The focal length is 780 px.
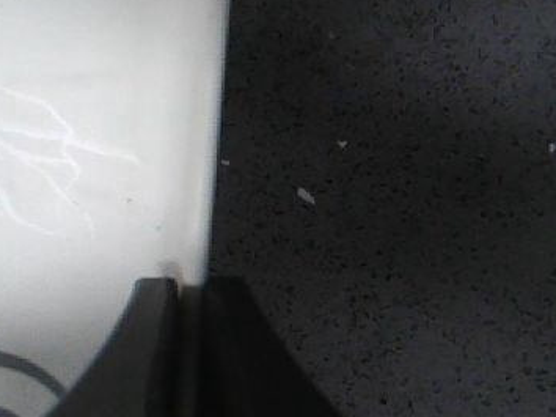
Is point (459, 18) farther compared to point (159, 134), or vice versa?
point (459, 18)

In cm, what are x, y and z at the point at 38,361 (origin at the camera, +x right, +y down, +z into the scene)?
(-4.4, 2.8, 14.2)

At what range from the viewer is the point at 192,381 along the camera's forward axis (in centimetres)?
11.8

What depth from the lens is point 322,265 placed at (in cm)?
28.0

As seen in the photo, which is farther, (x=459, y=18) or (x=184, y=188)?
(x=459, y=18)

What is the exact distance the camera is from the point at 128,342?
0.313 feet

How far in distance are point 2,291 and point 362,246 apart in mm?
160

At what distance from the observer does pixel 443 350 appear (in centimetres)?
28.6

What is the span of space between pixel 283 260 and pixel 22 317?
5.71 inches

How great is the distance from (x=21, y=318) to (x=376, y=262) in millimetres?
162

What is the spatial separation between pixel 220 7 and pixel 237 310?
0.216ft

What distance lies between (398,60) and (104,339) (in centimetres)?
16.6

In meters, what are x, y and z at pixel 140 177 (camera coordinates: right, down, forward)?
(-0.025, -0.006, 0.142)

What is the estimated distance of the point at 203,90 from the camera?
0.484 ft

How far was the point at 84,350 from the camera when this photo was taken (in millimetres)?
147

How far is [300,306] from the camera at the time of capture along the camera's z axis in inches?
11.04

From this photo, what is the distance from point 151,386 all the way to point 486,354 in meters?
0.220

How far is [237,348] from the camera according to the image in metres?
0.095

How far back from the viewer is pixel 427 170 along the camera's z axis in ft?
0.921

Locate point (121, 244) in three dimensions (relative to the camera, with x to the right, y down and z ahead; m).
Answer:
(-0.029, 0.007, 0.142)
